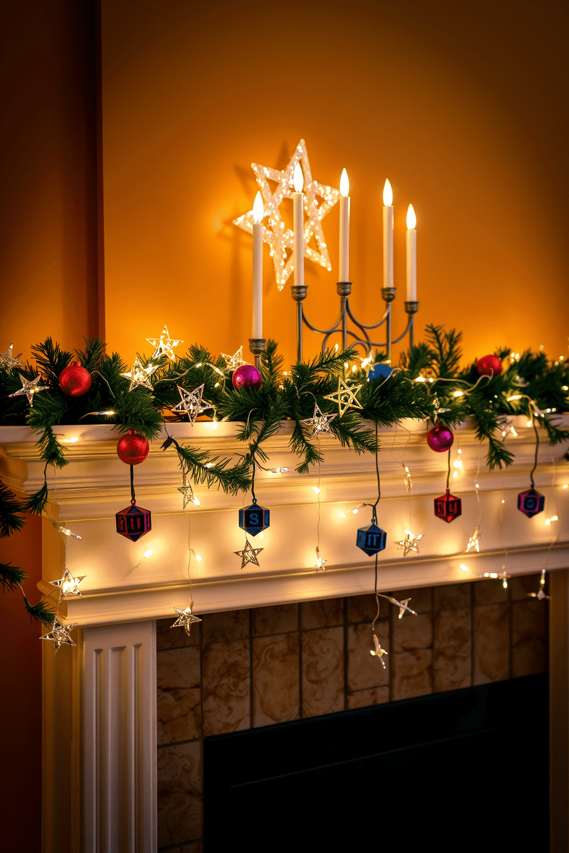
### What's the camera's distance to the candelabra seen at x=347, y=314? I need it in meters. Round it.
around 1.5 m

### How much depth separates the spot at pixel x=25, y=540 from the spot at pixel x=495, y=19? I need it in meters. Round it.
around 0.3 m

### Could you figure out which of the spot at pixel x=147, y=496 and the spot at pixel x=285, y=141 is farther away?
the spot at pixel x=285, y=141

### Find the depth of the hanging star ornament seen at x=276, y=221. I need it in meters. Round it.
around 1.4 m

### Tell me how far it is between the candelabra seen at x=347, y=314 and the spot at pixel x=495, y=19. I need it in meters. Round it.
around 0.8 m

